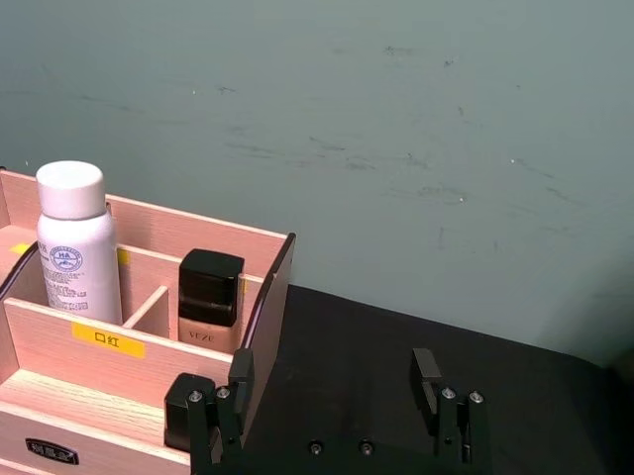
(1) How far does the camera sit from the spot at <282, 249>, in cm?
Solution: 29.6 centimetres.
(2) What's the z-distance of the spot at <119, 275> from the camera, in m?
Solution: 0.299 metres.
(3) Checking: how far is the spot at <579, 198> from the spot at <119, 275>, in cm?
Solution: 44.4 centimetres.
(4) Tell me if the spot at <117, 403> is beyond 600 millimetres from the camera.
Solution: Nope.
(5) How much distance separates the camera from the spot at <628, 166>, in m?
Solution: 0.381 metres.
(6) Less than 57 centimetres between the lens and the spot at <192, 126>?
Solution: Yep.
